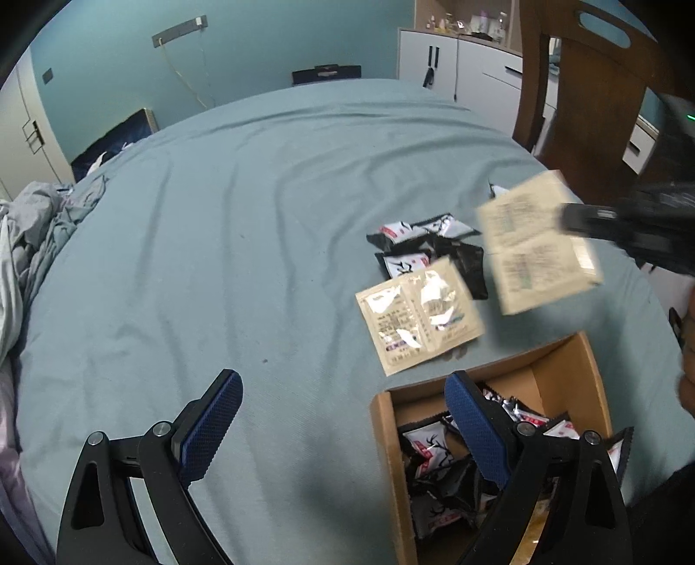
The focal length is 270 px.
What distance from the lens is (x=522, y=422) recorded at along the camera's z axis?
2.69 inches

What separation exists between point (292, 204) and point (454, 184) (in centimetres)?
23.3

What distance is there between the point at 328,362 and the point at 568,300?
0.948 feet

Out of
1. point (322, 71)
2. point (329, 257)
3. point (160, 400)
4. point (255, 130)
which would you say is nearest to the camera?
point (160, 400)

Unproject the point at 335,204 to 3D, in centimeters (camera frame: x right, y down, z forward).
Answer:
(-1.2, -11.6, 32.3)

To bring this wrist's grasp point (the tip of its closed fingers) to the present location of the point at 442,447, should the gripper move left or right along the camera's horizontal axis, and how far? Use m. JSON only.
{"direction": "right", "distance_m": 0.069}

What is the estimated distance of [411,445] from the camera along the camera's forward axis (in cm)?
16.4

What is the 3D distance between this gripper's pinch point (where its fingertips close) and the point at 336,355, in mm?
97

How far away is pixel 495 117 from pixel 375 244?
1.23 m

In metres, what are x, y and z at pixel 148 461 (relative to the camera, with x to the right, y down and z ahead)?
(-0.055, 0.046, 0.049)

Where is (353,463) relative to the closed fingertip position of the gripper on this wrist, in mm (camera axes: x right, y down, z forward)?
(7, 94, 48)

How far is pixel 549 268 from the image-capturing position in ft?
0.47

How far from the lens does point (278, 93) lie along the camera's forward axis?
64.0cm

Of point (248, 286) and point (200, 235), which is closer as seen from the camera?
point (248, 286)

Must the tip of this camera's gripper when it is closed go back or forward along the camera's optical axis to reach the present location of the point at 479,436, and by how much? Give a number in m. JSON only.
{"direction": "back", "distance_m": 0.056}

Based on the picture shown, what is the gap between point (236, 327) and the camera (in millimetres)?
238

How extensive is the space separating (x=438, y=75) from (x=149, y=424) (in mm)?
1786

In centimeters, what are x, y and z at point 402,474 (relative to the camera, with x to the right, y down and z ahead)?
(3.1, 9.4, 11.7)

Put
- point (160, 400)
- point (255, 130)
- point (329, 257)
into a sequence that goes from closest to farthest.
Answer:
point (160, 400) < point (329, 257) < point (255, 130)

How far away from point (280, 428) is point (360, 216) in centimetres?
24.5

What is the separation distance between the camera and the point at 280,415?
198 millimetres

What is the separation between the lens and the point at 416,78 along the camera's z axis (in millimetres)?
1234

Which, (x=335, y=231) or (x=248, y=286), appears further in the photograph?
(x=335, y=231)

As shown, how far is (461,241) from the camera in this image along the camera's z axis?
286mm

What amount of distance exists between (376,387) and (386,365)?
0.069 ft

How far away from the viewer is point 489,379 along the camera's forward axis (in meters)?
0.21

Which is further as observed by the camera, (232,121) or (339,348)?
(232,121)
